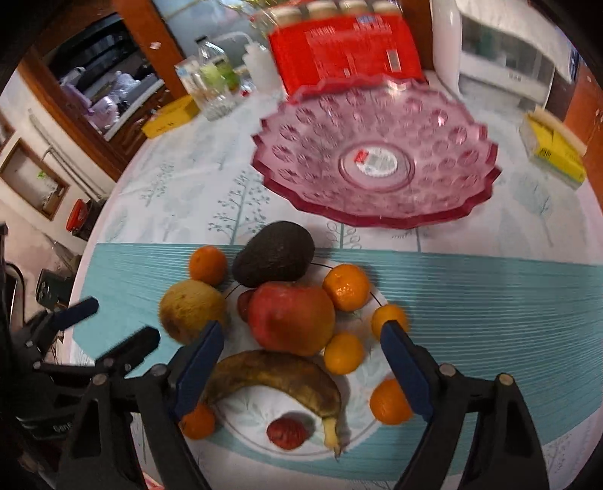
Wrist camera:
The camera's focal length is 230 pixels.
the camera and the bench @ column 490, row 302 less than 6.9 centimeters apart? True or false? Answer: false
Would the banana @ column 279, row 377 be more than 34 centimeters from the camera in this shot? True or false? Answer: false
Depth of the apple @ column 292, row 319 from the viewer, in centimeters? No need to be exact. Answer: Somewhere near 15 centimeters.
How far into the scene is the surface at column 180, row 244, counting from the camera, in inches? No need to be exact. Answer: That's 11 inches.
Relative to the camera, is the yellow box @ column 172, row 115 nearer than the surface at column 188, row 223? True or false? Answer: false
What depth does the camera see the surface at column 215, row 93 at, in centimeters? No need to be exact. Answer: I'd estimate 37 centimeters.
